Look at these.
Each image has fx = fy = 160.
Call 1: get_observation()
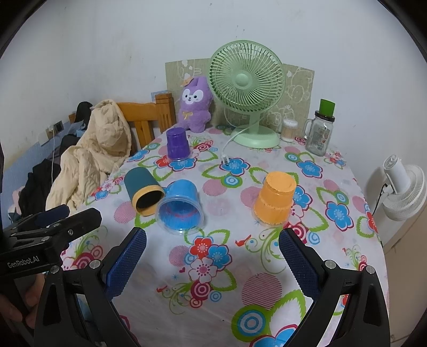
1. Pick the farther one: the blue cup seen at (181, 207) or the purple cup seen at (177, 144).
the purple cup
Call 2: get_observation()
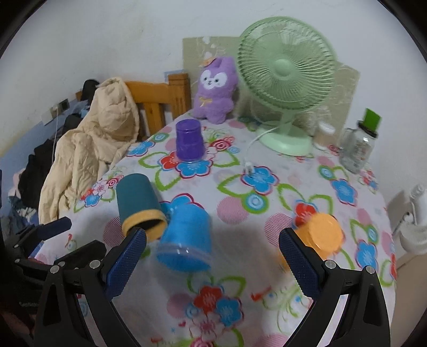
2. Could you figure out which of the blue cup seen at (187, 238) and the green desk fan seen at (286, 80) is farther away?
the green desk fan
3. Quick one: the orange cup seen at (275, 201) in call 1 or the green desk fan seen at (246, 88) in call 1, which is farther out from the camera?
the green desk fan
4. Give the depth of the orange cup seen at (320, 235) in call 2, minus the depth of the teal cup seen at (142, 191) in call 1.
-123 millimeters
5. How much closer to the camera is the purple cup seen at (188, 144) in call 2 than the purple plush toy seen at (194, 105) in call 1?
221 millimeters
